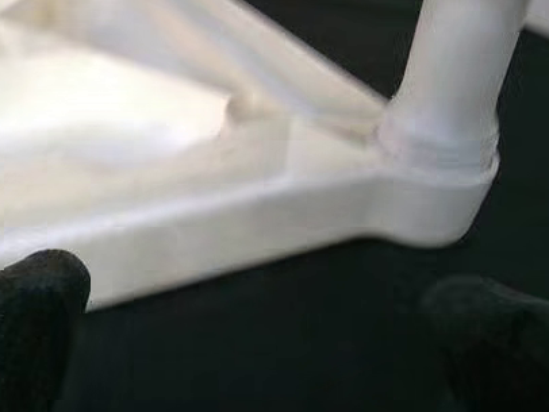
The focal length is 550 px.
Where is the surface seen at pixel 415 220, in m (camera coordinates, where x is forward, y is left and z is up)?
(0.252, -0.062, -0.007)

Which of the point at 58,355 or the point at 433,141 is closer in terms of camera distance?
the point at 58,355

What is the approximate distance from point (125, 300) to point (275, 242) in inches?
2.69

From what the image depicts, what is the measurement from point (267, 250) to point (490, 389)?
163 mm

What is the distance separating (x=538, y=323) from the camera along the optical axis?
0.079 meters

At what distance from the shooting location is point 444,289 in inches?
3.92

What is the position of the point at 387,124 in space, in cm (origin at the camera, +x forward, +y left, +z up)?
(24.4, -4.8, 3.5)

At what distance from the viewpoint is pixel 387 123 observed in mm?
244

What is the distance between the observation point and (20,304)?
0.074 metres

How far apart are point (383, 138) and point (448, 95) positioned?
3.4cm

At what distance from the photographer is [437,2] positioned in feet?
0.681

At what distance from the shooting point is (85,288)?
0.310 ft

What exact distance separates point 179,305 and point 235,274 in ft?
0.098

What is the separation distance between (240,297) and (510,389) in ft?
0.511

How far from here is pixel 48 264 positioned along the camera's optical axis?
0.086 metres

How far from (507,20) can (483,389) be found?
0.159m

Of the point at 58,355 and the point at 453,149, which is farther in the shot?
the point at 453,149

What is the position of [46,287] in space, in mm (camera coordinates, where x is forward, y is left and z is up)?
(79, 34, -12)

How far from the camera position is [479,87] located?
0.720ft

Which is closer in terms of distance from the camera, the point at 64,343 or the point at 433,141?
the point at 64,343

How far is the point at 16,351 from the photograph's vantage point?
6.7cm
